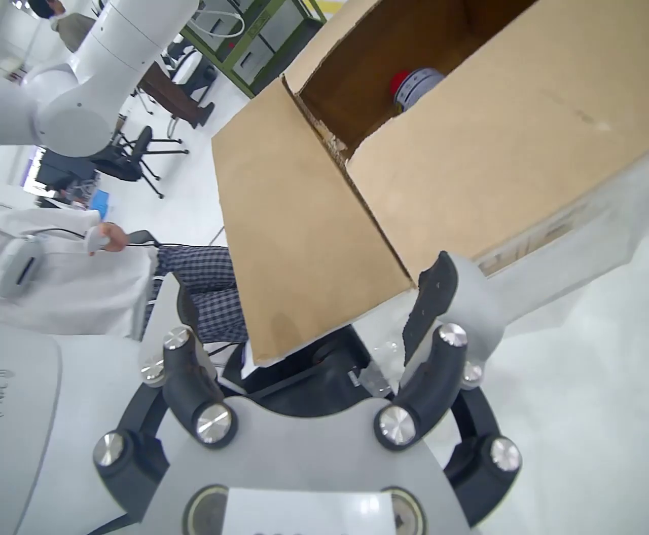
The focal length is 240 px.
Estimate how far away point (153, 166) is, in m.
3.01
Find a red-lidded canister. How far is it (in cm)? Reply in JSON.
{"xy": [416, 84], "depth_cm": 30.1}
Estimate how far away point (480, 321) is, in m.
0.07
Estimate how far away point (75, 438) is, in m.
0.18
